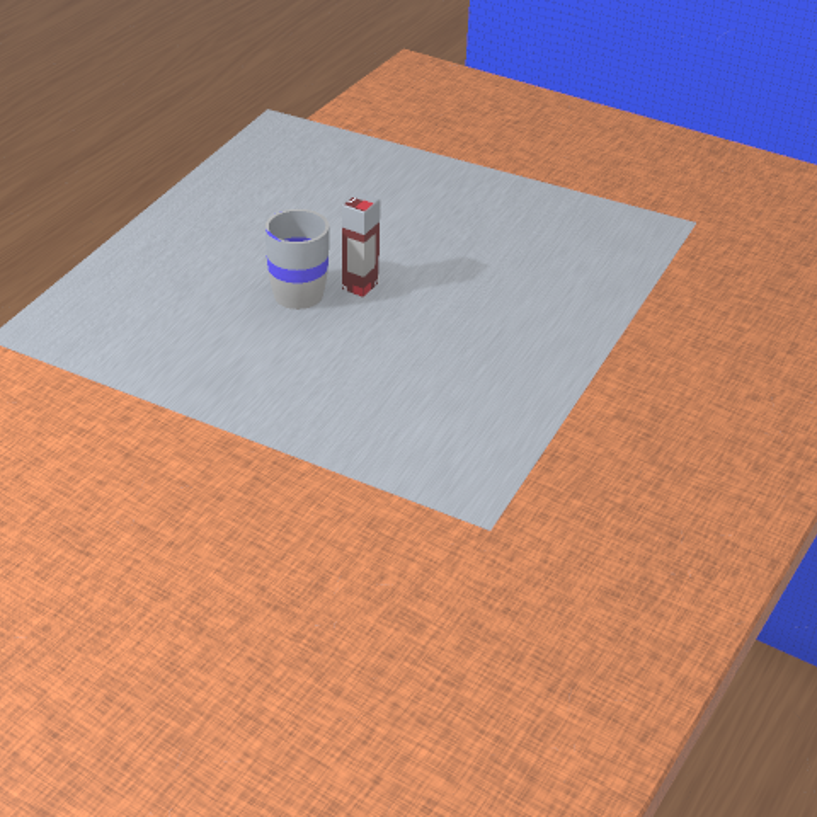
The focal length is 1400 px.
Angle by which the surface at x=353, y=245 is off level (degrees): 90°
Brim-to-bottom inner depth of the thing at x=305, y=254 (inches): 2.3 in
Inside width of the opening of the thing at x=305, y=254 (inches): 1.6 in
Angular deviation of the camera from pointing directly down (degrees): 50°
